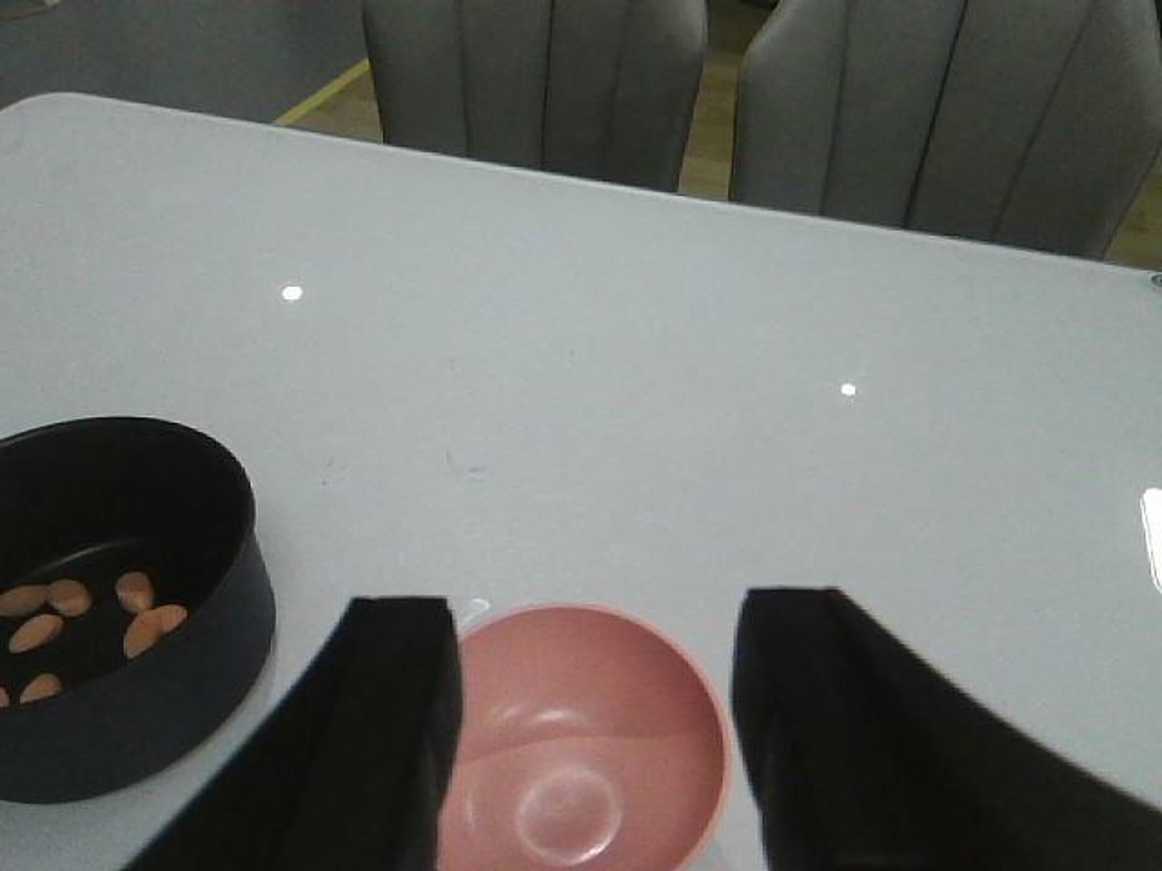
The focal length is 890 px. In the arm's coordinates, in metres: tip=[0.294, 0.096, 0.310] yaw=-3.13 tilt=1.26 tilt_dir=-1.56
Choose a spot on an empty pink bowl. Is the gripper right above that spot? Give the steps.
Empty pink bowl: at (590, 782)
Going straight down, the gripper lands: below the image
Error right in the image ≈ -0.005 m
Error up in the image ≈ 0.137 m
Image right, in the arm's axes = (cos(yaw), sin(yaw)) = (cos(-3.13), sin(-3.13)) = (-1.000, -0.012)
Image up, in the arm's axes = (-sin(yaw), cos(yaw)) = (0.012, -1.000)
Move = error right × image right + error up × image up = -0.005 × (-1.000, -0.012) + 0.137 × (0.012, -1.000) = (0.007, -0.137) m
Goal = tip + move = (0.294, 0.096) + (0.007, -0.137) = (0.301, -0.041) m
Distance to move = √(0.007² + (-0.137)²) = 0.137 m
Lined up (within 0.02 m)? 0.137 ≥ 0.02, so no
